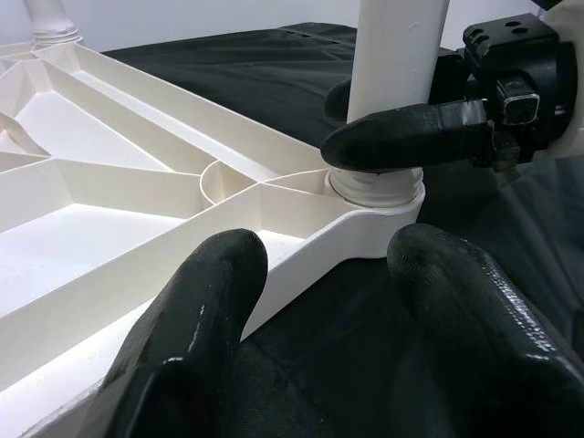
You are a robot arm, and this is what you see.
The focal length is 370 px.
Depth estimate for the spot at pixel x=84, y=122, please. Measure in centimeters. 32.1 centimeters
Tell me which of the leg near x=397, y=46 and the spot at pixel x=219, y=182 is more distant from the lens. the spot at pixel x=219, y=182
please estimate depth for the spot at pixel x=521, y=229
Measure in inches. 8.7 inches
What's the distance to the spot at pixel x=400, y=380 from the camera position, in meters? 0.149 meters
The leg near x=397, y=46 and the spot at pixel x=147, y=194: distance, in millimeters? 163 millimeters
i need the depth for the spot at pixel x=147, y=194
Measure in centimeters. 22.7 centimeters
